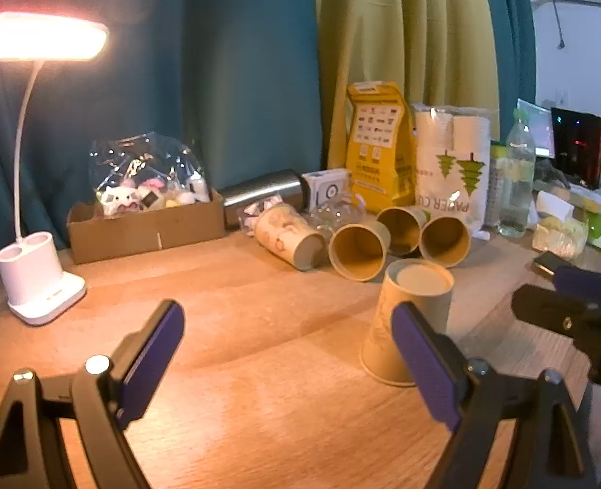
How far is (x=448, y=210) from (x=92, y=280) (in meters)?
0.59

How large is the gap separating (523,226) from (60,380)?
65.3 centimetres

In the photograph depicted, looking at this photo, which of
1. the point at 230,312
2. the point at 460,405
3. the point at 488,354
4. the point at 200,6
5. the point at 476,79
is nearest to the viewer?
the point at 460,405

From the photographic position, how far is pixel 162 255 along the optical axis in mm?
419

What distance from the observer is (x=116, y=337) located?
0.791 feet

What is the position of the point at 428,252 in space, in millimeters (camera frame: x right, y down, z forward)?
(191, 13, 410)

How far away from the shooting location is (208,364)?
0.23m

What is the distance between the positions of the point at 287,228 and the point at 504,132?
1.07 m

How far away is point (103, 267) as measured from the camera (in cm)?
36.6

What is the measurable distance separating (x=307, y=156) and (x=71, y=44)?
1.645ft

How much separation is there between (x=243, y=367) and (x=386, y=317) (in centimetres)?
12.4

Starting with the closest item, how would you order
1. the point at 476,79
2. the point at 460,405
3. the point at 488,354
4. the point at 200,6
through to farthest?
1. the point at 460,405
2. the point at 488,354
3. the point at 200,6
4. the point at 476,79

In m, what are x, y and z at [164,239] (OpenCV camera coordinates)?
(-0.215, -0.006, 0.433)

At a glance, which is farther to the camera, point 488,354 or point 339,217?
point 339,217

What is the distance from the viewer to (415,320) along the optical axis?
10.1 cm

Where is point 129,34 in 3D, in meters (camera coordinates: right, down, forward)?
(-0.295, -0.363, 0.348)

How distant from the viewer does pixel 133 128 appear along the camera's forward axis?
0.42 meters

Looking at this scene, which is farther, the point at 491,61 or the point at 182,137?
the point at 491,61

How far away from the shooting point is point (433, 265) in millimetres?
223

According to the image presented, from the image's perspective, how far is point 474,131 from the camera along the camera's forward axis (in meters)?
0.42

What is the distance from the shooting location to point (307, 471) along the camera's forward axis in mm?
144

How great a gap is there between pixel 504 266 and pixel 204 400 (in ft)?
1.44
